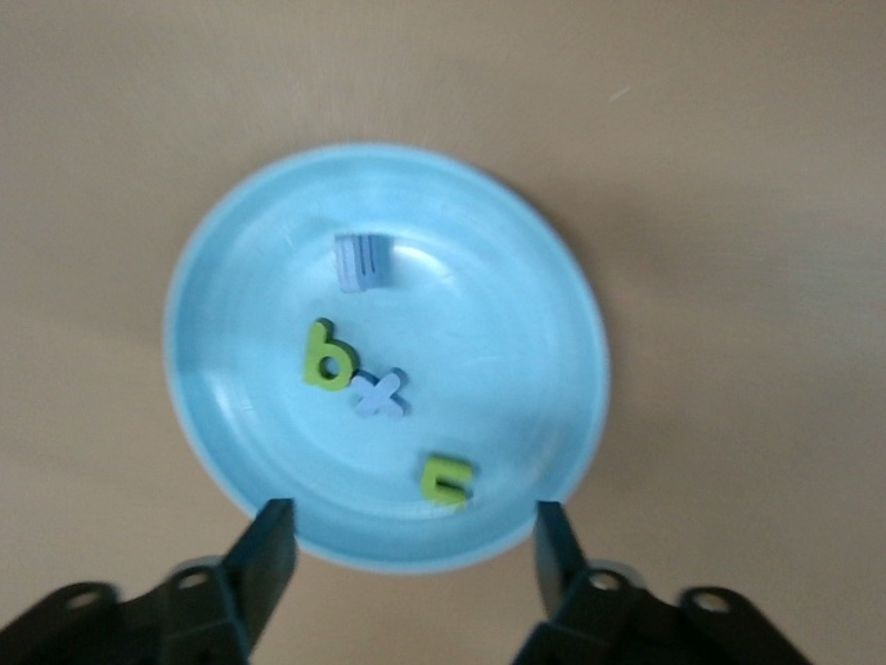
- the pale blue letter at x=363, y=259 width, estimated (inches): 0.9
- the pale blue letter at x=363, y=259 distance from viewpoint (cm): 23.5
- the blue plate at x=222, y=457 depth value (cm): 26.2
